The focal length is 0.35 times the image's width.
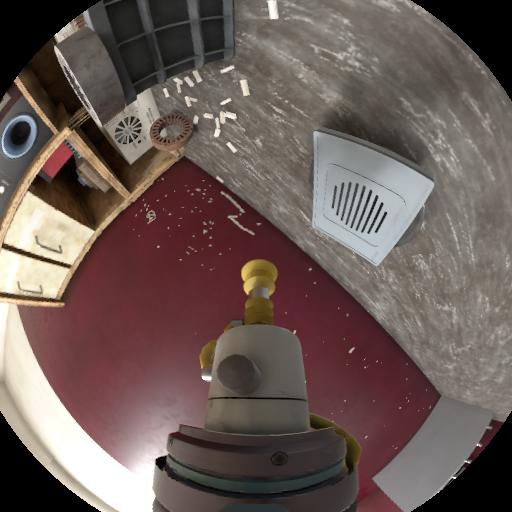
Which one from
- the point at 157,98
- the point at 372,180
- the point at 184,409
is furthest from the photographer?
the point at 184,409

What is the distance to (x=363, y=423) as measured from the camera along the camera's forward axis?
37.3 centimetres

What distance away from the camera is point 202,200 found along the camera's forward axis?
1.652ft

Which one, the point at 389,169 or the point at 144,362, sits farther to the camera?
the point at 144,362

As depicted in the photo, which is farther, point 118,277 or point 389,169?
point 118,277

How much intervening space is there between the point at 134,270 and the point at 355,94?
59.9 cm

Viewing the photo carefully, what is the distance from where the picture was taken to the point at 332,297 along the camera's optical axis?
0.471m

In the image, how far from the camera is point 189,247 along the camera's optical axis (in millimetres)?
470

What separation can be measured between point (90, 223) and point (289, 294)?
647mm

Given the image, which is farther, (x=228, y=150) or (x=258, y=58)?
(x=228, y=150)

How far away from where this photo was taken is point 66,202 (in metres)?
0.306

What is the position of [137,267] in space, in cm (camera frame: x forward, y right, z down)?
(44.5, -34.4, 3.3)

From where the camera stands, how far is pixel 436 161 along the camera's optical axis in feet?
0.310

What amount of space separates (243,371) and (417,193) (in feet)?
0.564

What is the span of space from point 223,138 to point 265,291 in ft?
1.174

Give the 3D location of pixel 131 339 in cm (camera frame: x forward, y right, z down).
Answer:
(39.7, -36.2, 24.3)

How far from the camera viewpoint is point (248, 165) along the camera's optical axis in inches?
13.89

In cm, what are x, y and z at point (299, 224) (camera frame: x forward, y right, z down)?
(40.4, 10.0, -7.3)

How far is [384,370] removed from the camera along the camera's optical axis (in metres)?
0.426

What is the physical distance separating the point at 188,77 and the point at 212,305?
524 millimetres

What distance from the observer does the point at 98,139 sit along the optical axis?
1.646 ft

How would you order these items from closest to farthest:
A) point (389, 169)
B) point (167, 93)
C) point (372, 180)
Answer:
point (389, 169) → point (372, 180) → point (167, 93)

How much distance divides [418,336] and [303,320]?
0.355 meters
